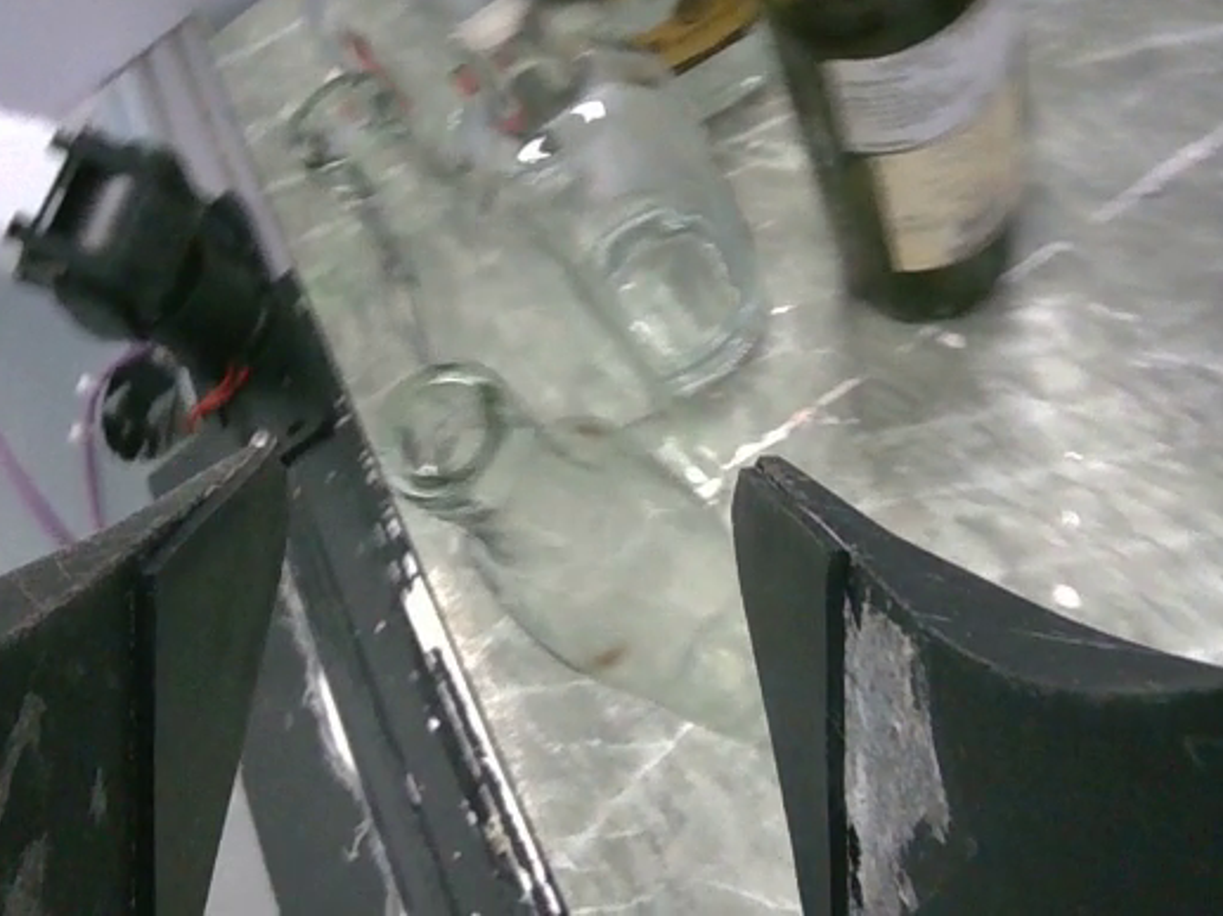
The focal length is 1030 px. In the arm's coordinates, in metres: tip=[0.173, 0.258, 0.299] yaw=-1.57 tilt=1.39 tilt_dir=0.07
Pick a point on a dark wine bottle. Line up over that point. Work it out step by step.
Dark wine bottle: pixel (914, 88)
Going straight down, the gripper lands at: (829, 742)
Gap right in the picture ≈ 0.071 m
Gap up in the picture ≈ 0.156 m
Picture right, in the arm's axes = (cos(yaw), sin(yaw)) = (cos(-1.57), sin(-1.57)) = (0.001, -1.000)
Picture up, in the arm's axes = (-sin(yaw), cos(yaw)) = (1.000, 0.001)
Move = gap right × picture right + gap up × picture up = 0.071 × (0.001, -1.000) + 0.156 × (1.000, 0.001) = (0.156, -0.071) m
Target = tip + move = (0.173, 0.258) + (0.156, -0.071) = (0.329, 0.187) m
Distance to move = √(0.156² + (-0.071)²) = 0.171 m
Already lined up (within 0.02 m)? 0.171 ≥ 0.02, so no
